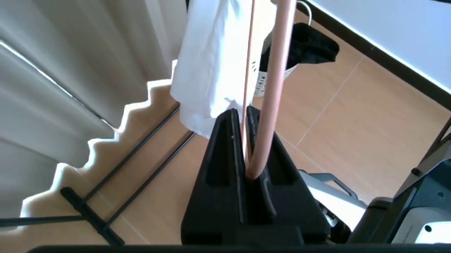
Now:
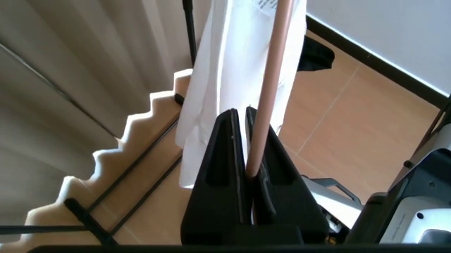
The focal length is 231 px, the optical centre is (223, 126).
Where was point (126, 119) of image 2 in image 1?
[123, 108]
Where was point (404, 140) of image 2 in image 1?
[403, 136]
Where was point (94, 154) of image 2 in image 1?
[89, 142]
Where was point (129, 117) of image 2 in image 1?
[126, 106]
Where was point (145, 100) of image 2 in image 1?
[142, 89]
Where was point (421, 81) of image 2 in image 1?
[425, 77]
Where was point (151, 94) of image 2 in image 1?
[148, 83]
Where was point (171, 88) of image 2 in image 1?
[169, 77]
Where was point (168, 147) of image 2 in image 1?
[166, 137]
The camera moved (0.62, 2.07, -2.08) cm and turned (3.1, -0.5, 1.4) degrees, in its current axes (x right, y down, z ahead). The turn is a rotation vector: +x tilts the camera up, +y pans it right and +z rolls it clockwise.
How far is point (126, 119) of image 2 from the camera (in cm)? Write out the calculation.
Same point in image 1: (123, 108)
Lens distortion: small
Without the rotation = (123, 108) rotated by (-3.1, 0.5, -1.4) degrees = (125, 123)
Disparity in y = 123 - 119 = 4 px, too small to triangulate
Estimated depth: about 121.5 cm
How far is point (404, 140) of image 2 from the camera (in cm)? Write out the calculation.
Same point in image 1: (403, 136)
Lens distortion: small
Without the rotation = (403, 136) rotated by (-3.1, 0.5, -1.4) degrees = (407, 144)
Disparity in y = 144 - 140 = 4 px, too small to triangulate
Estimated depth: about 130.0 cm
